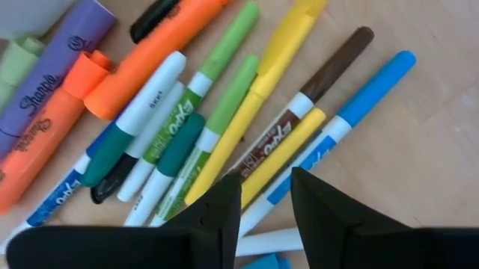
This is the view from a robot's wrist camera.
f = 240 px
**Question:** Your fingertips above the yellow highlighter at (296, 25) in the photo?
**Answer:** No

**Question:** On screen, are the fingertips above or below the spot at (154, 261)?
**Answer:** Above

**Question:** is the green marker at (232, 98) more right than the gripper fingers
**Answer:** No

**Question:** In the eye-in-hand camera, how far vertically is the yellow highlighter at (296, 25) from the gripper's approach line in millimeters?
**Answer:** up: 66

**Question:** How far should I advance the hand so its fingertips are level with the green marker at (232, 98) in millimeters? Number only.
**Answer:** 39

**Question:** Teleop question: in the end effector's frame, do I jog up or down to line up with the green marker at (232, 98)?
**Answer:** up

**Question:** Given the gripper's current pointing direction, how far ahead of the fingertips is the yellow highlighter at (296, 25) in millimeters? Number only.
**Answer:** 50

